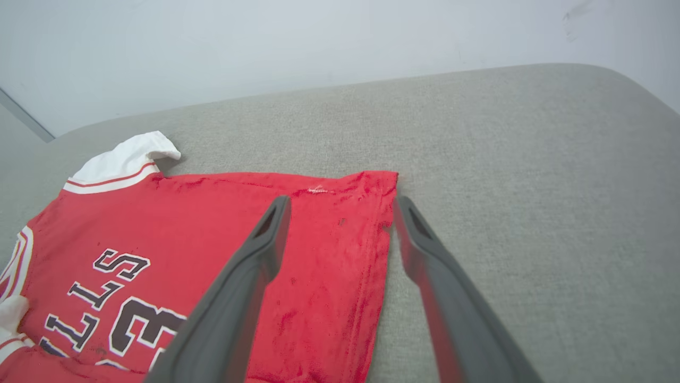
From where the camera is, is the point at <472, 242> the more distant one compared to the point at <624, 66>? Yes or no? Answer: No
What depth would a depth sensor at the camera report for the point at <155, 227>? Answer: Roughly 272 millimeters
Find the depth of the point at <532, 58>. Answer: Roughly 510 millimeters
